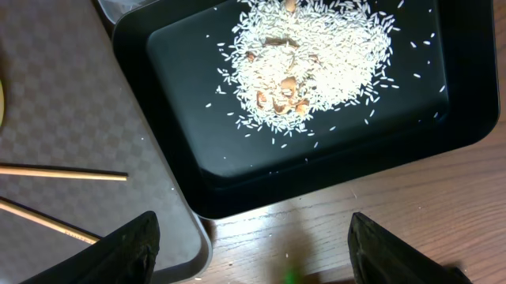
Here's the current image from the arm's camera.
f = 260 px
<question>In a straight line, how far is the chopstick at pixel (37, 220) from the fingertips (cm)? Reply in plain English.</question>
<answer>From the end effector fingertips to the chopstick at pixel (37, 220) it is 32.0 centimeters.</answer>
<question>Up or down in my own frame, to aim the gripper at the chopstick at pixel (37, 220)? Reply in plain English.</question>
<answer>In the tool frame, the vertical direction toward the chopstick at pixel (37, 220) is down.</answer>
